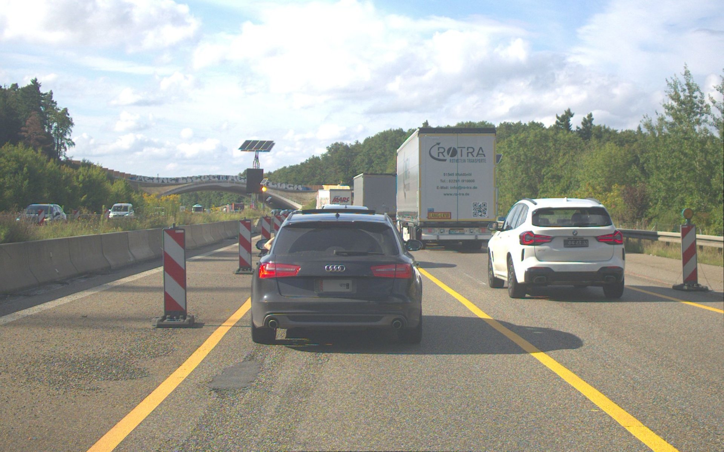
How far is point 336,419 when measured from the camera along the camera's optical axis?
9.21m

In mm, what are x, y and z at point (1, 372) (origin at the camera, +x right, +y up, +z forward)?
(-3230, -1357, 11656)

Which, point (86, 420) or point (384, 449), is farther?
point (86, 420)

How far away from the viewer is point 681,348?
14.0 meters

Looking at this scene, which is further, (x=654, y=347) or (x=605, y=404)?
(x=654, y=347)

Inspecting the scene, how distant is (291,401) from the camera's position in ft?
33.3

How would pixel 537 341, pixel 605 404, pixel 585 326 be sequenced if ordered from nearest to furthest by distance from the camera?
pixel 605 404
pixel 537 341
pixel 585 326

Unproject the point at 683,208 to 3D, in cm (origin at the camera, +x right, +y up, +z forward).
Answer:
(1990, 82, 7927)

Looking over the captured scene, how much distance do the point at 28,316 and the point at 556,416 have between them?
32.1 feet

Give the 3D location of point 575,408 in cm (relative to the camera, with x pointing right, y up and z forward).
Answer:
(165, -142, 987)

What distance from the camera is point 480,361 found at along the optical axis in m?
12.7

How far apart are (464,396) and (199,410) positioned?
7.10 ft

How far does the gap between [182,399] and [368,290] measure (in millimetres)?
3162

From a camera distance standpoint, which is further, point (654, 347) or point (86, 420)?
point (654, 347)

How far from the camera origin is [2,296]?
20.2m

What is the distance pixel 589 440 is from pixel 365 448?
1501 mm

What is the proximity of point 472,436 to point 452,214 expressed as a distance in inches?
1323

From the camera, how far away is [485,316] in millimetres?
18089

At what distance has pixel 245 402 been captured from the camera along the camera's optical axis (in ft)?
33.0

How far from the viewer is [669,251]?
40.2 meters

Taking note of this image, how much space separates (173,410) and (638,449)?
11.4 ft

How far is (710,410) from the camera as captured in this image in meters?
9.76

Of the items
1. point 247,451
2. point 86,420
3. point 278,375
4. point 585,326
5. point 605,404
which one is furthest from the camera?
point 585,326
